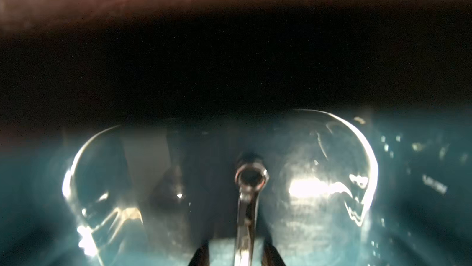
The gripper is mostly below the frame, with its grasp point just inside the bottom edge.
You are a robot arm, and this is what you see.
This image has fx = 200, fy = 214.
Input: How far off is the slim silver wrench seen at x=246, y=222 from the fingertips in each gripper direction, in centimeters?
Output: 0.4 centimetres right, 1.9 centimetres up, 0.1 centimetres forward
